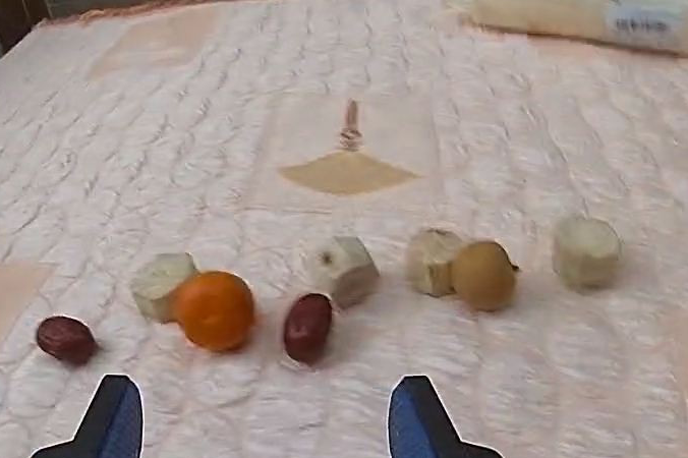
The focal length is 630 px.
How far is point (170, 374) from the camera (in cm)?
24.8
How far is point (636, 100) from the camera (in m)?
0.344
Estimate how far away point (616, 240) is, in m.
0.231
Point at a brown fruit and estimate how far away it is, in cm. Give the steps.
Pixel: (309, 318)
Opposite edges: (298, 361), (315, 293)
Apparent span = sqrt((315 - 298)**2 + (361 - 293)**2) = 70 px
Physical span ~ 2.7 cm
Distance = focal length * physical span / apparent span = 630 * 2.7 / 70 = 24.3 cm
